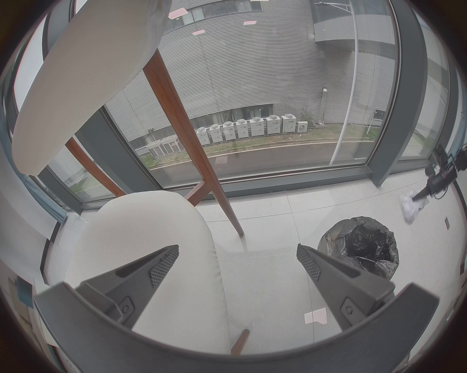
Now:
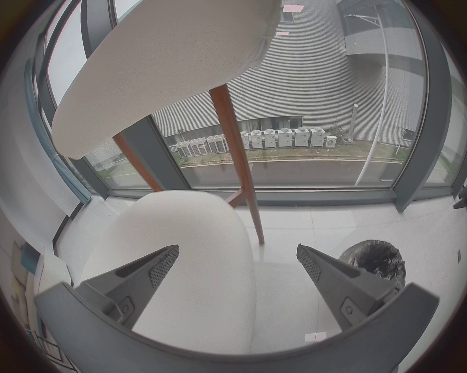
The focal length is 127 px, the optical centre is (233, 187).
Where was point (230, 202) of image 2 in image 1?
[190, 198]
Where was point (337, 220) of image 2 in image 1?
[315, 200]
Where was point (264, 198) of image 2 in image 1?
[241, 188]
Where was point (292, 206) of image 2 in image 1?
[268, 192]
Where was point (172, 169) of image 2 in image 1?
[138, 171]
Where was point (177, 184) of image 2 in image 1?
[147, 186]
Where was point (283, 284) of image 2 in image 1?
[270, 273]
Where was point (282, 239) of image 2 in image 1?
[262, 227]
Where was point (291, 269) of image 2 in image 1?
[276, 256]
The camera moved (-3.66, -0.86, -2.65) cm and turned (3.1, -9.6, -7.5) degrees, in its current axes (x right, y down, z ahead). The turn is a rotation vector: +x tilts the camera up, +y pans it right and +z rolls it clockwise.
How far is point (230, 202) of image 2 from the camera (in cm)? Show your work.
Match in image 1: (190, 198)
Lens distortion: small
Without the rotation = (190, 198) rotated by (-3.1, 9.6, 7.5) degrees = (211, 200)
Shift in x = 211 - 230 = -19 px
Pixels from centre = 211 - 233 = -22 px
Depth = (focal length * move right - pixels from centre * move ahead) / shift = (127 * (-3.66) - (-22) * (-2.65)) / (-19) = (-464.82 - 58.3) / (-19) = -523.12 / (-19) = 27.5 cm
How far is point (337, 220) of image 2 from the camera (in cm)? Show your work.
Match in image 1: (315, 200)
Lens distortion: too large to triangulate
Depth by eye: about 54.7 cm
